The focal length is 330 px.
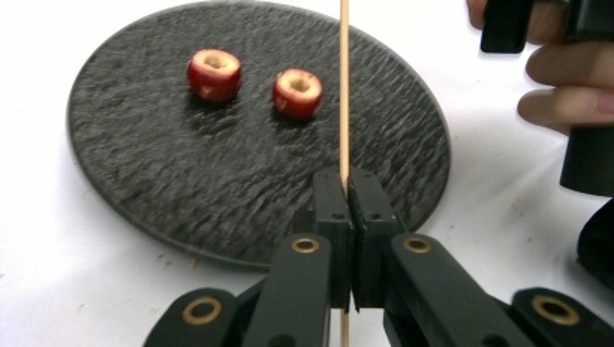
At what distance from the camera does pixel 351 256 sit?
0.269 ft

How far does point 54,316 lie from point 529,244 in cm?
23.5

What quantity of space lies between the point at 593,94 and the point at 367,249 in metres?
0.120

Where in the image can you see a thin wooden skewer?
(345, 86)

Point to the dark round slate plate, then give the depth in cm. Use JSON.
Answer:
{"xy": [238, 181], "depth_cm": 16.1}

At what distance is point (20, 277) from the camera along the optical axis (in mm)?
127

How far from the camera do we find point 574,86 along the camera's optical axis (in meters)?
0.131

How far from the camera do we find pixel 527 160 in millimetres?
233

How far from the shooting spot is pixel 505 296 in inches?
6.46

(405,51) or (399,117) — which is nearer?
(399,117)

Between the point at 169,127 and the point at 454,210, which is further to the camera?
the point at 454,210

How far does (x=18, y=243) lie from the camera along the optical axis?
13.4 centimetres

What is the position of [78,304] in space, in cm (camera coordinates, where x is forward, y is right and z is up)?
(12.5, -8.9, -5.1)

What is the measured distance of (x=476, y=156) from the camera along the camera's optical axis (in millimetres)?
225

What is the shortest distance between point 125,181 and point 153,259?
0.117ft

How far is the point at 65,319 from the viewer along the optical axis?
12.2 centimetres

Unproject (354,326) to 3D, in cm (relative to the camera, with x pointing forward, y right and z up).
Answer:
(14.1, 2.1, -6.7)

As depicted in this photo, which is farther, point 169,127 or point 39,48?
point 39,48

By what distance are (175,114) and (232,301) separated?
0.144 meters
